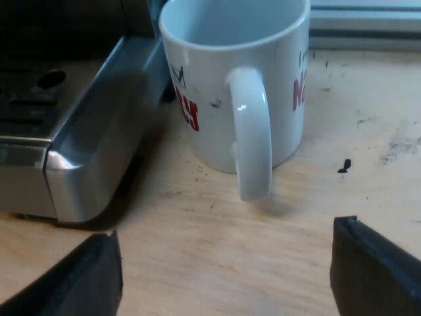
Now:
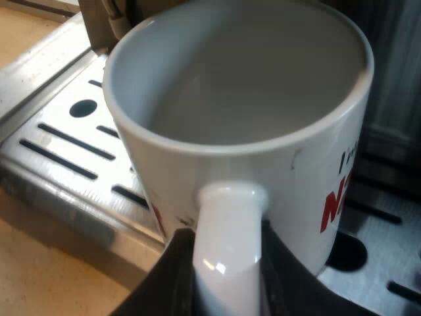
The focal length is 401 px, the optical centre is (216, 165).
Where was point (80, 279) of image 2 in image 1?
out of view
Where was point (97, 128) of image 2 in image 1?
out of view
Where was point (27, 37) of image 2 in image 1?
out of view
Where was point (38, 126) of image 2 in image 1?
out of view
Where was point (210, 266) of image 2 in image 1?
moved
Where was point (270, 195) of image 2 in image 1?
moved
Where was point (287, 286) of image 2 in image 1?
on the gripper
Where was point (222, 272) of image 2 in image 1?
moved
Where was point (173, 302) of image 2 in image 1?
on the gripper
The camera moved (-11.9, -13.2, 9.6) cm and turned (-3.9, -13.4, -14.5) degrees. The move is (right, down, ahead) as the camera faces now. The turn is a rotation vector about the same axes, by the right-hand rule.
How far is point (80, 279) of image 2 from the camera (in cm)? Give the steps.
In image 1: out of view, so can't triangulate
Depth by eye ≈ 25.0 cm
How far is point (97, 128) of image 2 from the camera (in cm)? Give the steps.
In image 1: out of view, so can't triangulate
Depth by eye ≈ 25.4 cm
